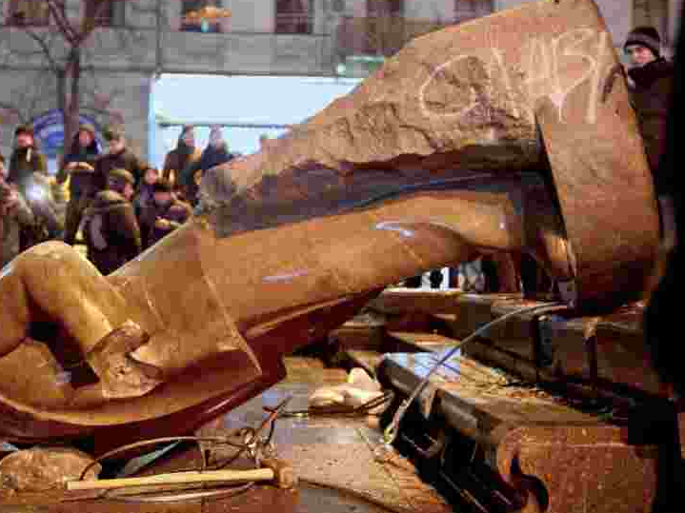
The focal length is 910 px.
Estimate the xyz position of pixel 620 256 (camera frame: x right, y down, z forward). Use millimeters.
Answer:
(846, 0, 2826)

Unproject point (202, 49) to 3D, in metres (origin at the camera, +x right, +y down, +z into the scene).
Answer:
(-3.78, -5.58, 24.34)

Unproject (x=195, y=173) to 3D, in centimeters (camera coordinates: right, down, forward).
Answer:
(-188, -106, 1159)

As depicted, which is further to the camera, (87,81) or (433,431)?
(87,81)

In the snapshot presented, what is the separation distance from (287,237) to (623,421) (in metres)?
1.26

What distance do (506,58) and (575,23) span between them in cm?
25

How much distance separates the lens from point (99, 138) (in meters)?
22.7

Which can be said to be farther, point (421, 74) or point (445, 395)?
point (445, 395)

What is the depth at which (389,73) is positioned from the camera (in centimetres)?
315

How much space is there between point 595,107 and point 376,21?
73.5ft

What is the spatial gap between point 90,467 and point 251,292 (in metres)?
0.85

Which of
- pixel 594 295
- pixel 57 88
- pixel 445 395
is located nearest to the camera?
pixel 594 295

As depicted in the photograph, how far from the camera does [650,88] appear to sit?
499cm

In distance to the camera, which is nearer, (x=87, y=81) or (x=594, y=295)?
(x=594, y=295)

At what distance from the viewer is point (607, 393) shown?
10.6 feet

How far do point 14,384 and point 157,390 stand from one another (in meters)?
0.55

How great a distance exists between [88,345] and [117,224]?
6.14m

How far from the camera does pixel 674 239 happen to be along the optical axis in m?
1.37

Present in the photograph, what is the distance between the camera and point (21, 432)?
3.39m

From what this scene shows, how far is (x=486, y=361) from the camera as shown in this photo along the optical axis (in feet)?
15.6

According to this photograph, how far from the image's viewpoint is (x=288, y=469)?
3300 mm

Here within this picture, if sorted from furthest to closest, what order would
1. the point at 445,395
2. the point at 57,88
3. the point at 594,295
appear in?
the point at 57,88 → the point at 445,395 → the point at 594,295

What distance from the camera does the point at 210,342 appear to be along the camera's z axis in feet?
10.5
